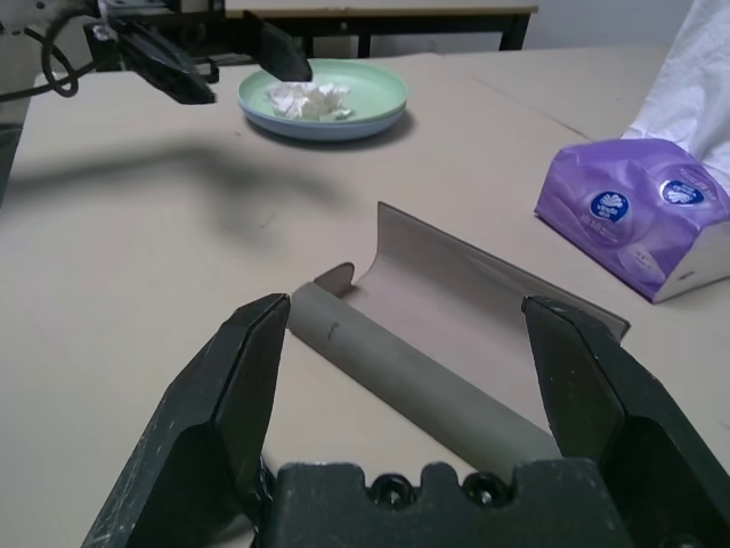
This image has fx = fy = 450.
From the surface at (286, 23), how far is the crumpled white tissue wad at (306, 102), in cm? Close to 82.3 centimeters.
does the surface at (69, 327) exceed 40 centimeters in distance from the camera No.
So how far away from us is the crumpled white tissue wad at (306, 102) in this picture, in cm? It's roughly 44.8 centimeters from the lens.
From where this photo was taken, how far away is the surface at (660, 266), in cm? Its depth is about 29.6 centimeters.
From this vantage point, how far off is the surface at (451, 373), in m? The depth is 0.215 meters.
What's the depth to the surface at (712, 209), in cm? 28.1 centimeters or so.
